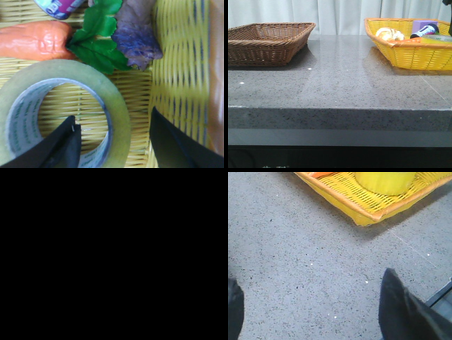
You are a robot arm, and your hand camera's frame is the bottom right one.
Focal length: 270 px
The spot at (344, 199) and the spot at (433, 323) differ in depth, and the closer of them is the spot at (433, 323).
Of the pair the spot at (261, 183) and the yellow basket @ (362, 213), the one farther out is the spot at (261, 183).
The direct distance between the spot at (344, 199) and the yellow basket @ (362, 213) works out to 3.4 cm.
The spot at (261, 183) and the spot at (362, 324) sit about 32.0 cm from each other.
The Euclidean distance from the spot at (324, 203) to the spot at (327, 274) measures 15.9 cm.
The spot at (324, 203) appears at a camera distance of 47.7 cm.
